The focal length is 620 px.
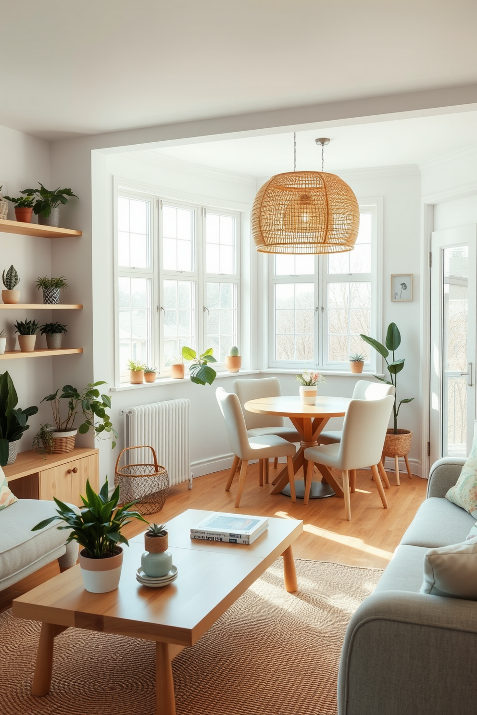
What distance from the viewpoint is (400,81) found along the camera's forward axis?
126 inches

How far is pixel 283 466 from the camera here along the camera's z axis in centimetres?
589

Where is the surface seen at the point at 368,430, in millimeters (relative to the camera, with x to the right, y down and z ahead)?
(904, 506, 4301)

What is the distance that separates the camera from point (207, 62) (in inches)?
116

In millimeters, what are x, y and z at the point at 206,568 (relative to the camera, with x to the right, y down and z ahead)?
(-128, 834, 2449)

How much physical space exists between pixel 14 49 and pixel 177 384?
2986 mm

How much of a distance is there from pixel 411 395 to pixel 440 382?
0.41 m

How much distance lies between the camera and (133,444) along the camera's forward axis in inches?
182

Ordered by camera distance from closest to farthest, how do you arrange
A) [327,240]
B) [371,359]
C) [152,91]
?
[152,91], [327,240], [371,359]

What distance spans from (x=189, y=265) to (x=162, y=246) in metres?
0.40

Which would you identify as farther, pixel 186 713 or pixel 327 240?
pixel 327 240

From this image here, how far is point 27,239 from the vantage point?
4.17m

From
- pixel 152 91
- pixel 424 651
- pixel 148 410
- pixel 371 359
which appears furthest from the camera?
pixel 371 359

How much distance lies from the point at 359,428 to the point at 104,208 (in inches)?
92.9

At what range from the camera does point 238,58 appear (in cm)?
291

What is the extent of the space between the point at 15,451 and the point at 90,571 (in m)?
1.74

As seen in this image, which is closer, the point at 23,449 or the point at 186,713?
the point at 186,713

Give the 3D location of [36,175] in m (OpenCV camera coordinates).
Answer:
(-1.39, -1.26, 4.27)

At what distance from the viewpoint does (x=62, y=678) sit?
2.38m

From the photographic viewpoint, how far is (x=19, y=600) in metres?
2.17

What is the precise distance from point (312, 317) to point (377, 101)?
2.85 m

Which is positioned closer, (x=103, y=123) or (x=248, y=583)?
(x=248, y=583)

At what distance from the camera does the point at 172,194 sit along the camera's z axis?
521 cm
